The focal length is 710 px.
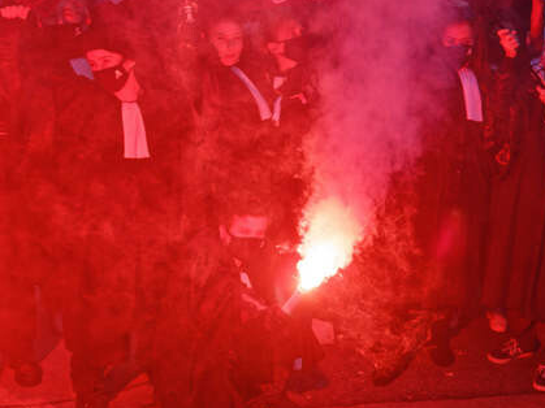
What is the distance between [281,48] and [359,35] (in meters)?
0.81

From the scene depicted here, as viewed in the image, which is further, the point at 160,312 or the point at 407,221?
the point at 407,221

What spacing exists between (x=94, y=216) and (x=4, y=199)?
0.74 meters

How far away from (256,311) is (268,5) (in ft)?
9.74

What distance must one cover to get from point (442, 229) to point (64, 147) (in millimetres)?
2905

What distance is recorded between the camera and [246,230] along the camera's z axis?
16.4 feet

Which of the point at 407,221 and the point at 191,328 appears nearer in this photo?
the point at 191,328

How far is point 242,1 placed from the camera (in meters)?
6.68

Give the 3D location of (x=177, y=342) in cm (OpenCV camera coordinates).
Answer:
(-62, 89, 455)

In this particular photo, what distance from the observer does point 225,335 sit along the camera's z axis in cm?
459

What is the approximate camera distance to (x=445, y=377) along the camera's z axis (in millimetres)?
5417

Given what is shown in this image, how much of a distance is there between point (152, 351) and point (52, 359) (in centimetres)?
116

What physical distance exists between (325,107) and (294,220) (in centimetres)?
97

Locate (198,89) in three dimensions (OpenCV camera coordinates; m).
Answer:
(-0.54, -0.83, 5.10)

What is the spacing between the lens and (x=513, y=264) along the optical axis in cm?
559

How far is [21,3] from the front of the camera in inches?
175

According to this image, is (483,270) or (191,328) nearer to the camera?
(191,328)

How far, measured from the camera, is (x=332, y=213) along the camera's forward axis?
5713 mm

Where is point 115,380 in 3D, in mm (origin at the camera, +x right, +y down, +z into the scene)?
(-1170, 1307, 5201)

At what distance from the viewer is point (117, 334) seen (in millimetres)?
4643

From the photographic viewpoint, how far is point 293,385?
5.16m
